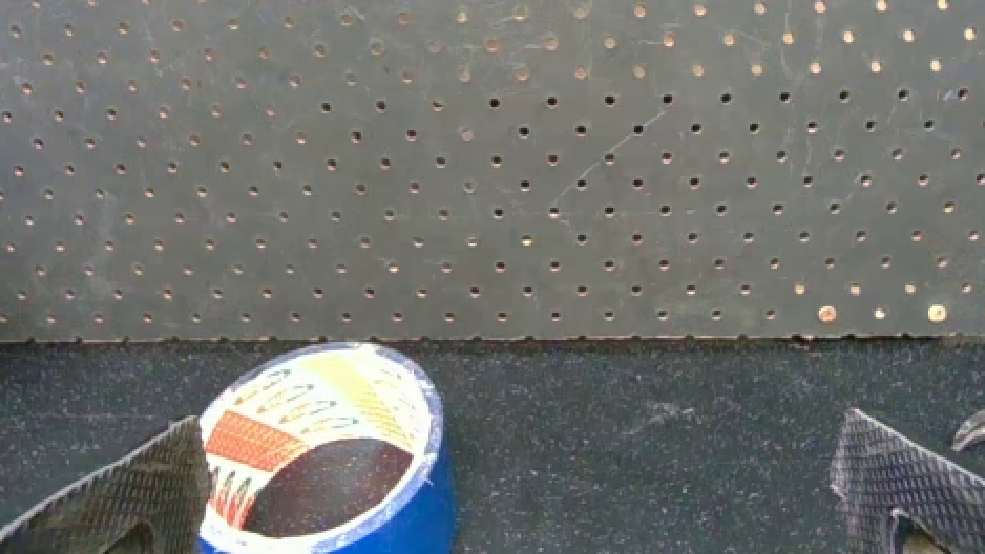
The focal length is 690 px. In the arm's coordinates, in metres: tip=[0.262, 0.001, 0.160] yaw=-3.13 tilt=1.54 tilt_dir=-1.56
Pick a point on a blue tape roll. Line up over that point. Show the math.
Blue tape roll: at (391, 544)
Going straight down, the gripper lands: below the picture
Gap right in the picture ≈ -0.045 m
Gap up in the picture ≈ 0.058 m
Picture right, in the arm's axes = (cos(yaw), sin(yaw)) = (cos(-3.13), sin(-3.13)) = (-1.000, -0.012)
Picture up, in the arm's axes = (-sin(yaw), cos(yaw)) = (0.012, -1.000)
Move = gap right × picture right + gap up × picture up = -0.045 × (-1.000, -0.012) + 0.058 × (0.012, -1.000) = (0.046, -0.057) m
New position = tip + move = (0.262, 0.001) + (0.046, -0.057) = (0.308, -0.056) m
Length of the move = √(0.046² + (-0.057)²) = 0.073 m
Lined up before the move (within 0.02 m)? 0.073 ≥ 0.02, so no
